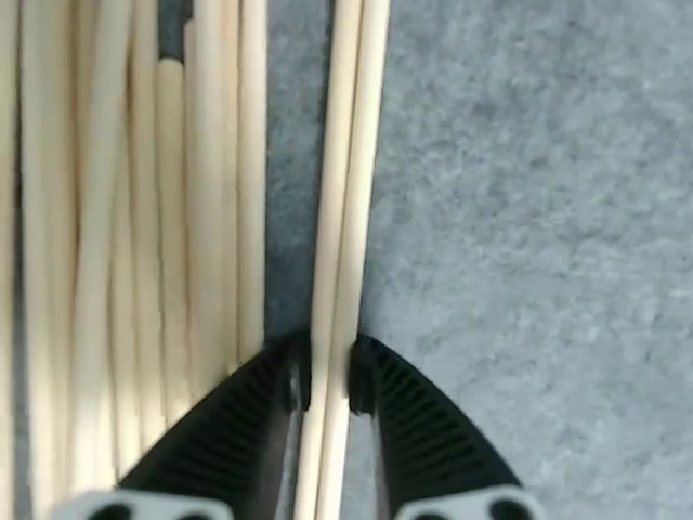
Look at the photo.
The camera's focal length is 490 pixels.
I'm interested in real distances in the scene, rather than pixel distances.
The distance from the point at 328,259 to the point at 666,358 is 4 in.
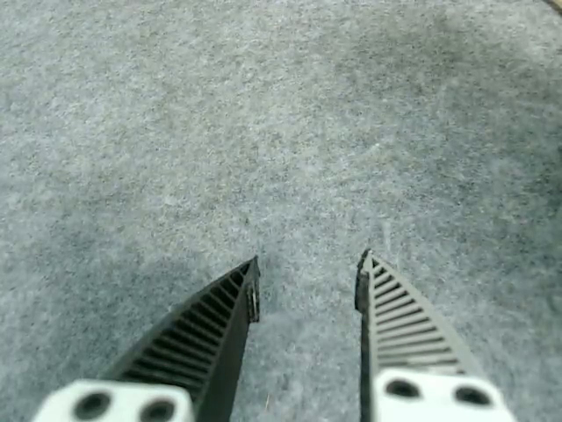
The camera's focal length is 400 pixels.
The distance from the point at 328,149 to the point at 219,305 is 5 in.
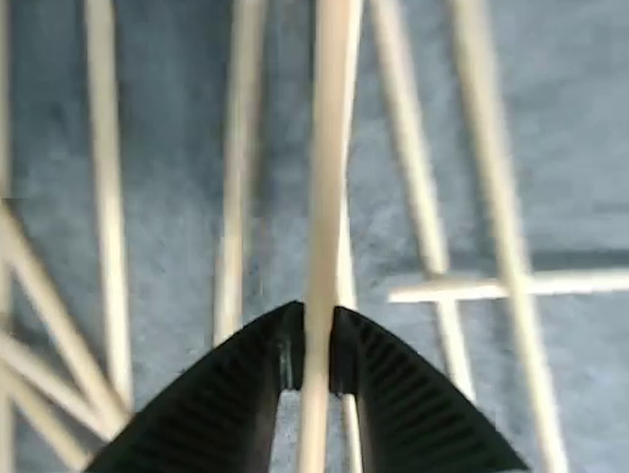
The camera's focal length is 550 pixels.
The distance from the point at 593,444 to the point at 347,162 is 5 in.
